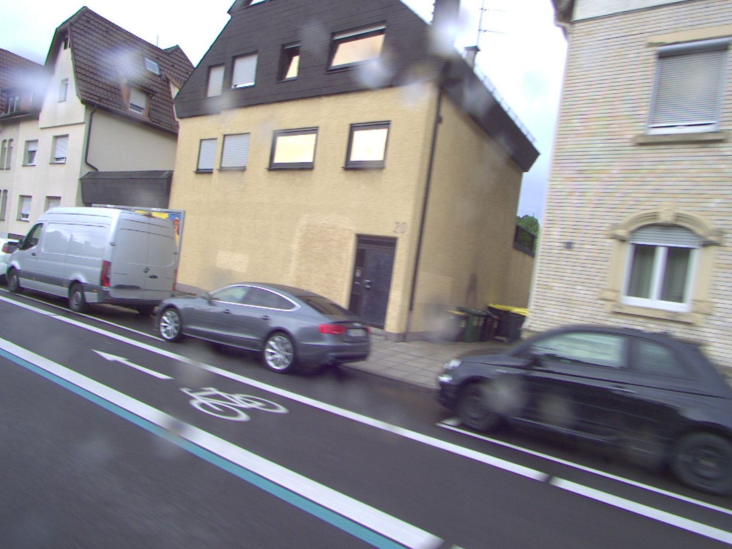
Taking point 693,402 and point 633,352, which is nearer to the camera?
point 693,402

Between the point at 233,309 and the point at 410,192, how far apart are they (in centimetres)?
597

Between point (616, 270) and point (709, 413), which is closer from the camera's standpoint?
point (709, 413)

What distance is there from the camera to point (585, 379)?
16.7 feet

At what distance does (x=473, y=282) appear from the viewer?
16.1 m

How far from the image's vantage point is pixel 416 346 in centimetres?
1179

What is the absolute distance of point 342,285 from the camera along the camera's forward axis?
42.7 feet

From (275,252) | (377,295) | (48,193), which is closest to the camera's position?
(377,295)

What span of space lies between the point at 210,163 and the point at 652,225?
48.1 ft

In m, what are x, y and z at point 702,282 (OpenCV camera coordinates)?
(6.31, 0.16, 8.60)

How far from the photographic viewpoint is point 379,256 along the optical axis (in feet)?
41.0

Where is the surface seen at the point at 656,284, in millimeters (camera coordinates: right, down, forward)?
(5788, 190, 9121)

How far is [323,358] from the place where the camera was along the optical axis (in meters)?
7.19

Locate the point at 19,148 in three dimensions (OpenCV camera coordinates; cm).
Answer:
(-2132, -747, 2755)

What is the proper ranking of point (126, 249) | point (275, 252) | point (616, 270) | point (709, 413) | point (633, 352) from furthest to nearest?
1. point (275, 252)
2. point (126, 249)
3. point (616, 270)
4. point (633, 352)
5. point (709, 413)

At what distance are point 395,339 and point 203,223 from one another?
955 centimetres

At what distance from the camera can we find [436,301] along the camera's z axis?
13730mm

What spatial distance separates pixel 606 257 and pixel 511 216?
377 inches

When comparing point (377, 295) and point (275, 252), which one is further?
point (275, 252)

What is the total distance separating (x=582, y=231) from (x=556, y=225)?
0.54 meters

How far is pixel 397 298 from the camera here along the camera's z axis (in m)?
12.0

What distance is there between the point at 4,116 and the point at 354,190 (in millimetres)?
27217

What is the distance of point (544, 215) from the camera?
1043 centimetres
